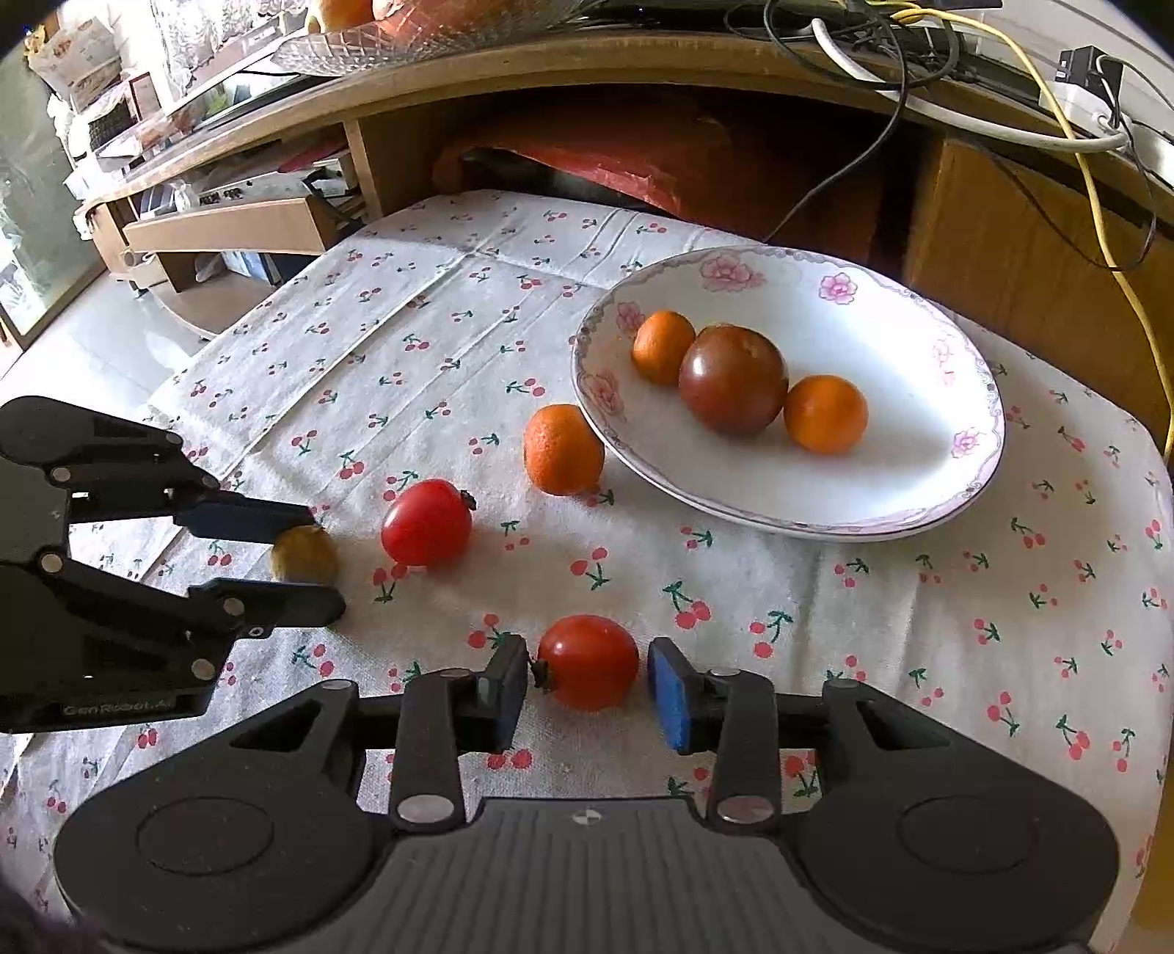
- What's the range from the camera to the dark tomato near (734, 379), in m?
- Estimated at 0.187 metres.
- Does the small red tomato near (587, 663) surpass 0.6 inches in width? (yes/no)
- yes
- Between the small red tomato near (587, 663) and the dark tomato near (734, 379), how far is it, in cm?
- Looks like 11.2 centimetres.
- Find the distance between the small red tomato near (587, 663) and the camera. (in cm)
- 14.4 centimetres.
